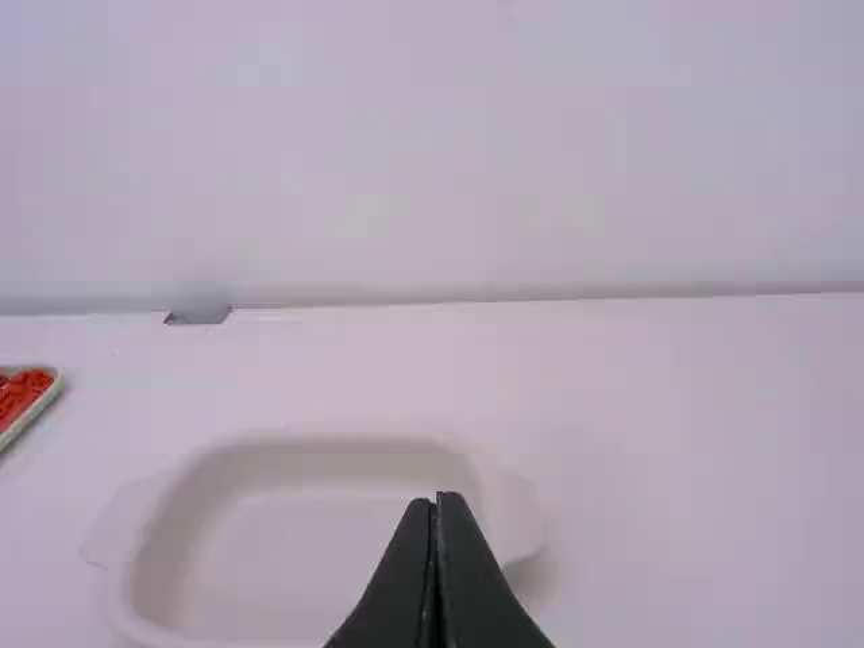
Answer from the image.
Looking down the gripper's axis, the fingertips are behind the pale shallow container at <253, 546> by 15.9 cm.
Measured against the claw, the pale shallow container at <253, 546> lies left.
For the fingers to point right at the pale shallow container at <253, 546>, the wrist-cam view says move down.
